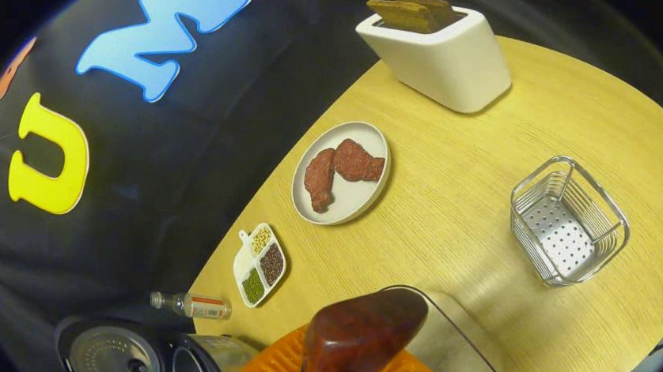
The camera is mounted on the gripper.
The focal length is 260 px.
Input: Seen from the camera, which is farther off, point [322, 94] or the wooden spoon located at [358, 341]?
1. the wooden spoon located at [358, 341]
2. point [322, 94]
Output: 2. point [322, 94]
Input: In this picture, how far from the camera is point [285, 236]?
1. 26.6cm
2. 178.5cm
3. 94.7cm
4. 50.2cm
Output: 4. 50.2cm
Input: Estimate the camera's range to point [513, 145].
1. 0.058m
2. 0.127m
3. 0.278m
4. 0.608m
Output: 3. 0.278m
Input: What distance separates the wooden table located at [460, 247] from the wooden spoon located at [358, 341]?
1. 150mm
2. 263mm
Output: 2. 263mm
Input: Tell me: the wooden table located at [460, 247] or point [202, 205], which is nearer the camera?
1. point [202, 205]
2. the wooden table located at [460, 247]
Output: 2. the wooden table located at [460, 247]
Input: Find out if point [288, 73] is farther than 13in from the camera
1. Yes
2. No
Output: 1. Yes
